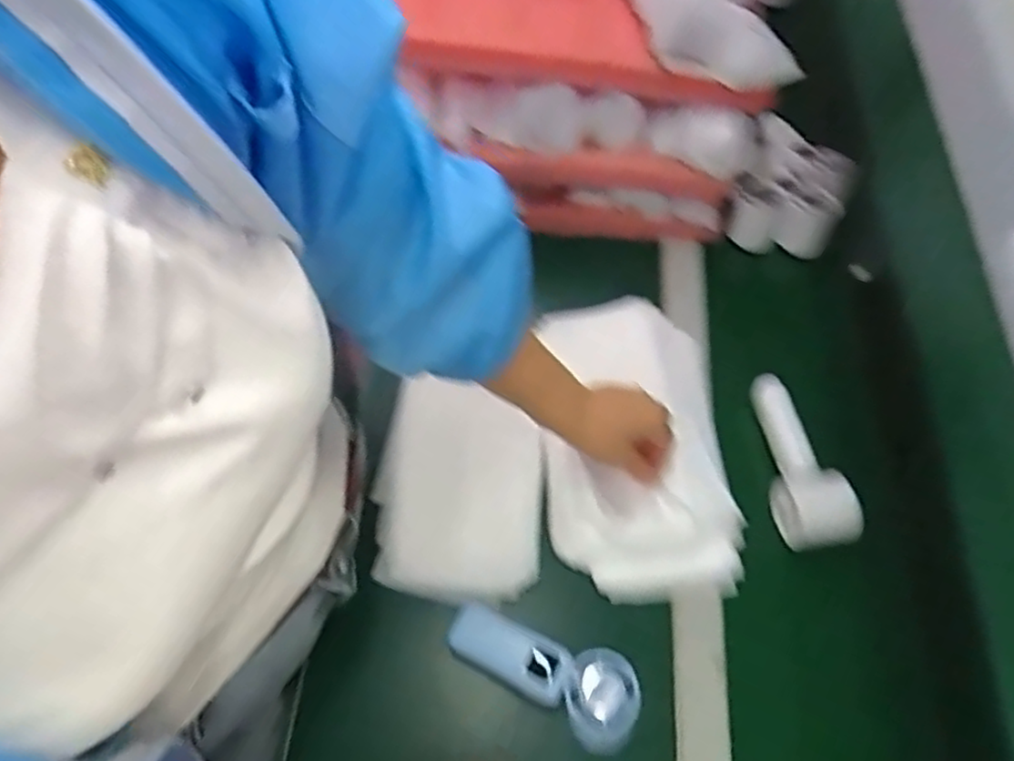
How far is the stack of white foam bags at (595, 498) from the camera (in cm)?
65.0
